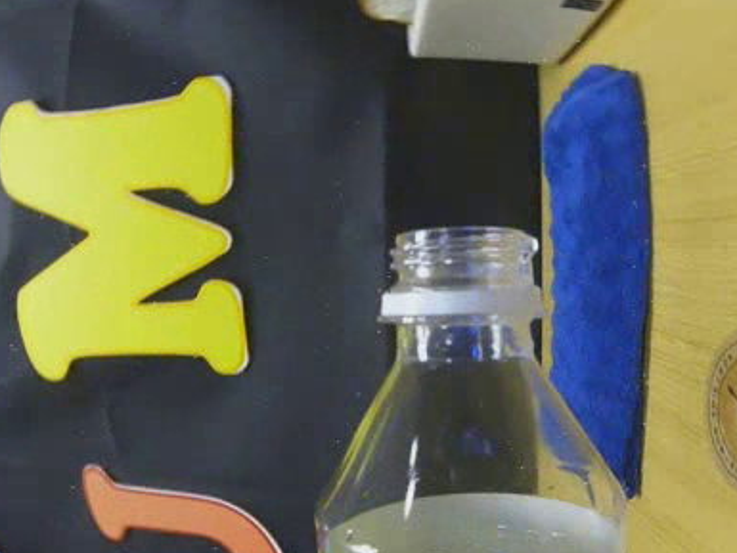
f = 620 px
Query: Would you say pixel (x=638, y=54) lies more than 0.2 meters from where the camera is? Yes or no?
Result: yes
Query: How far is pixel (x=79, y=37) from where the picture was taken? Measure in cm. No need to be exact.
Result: It's 59 centimeters away.
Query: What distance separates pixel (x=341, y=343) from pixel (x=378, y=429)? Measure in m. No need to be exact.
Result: Close to 0.54 meters.
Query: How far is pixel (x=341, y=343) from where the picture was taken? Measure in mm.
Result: I'd say 635 millimeters.
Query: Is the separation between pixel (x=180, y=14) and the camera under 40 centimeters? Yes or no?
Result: no
